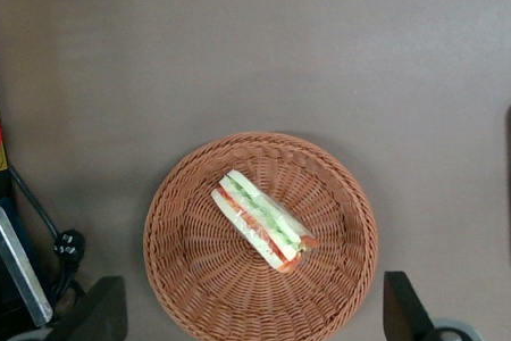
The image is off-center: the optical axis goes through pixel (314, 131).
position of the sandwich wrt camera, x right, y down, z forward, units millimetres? (-58, 105, 509)
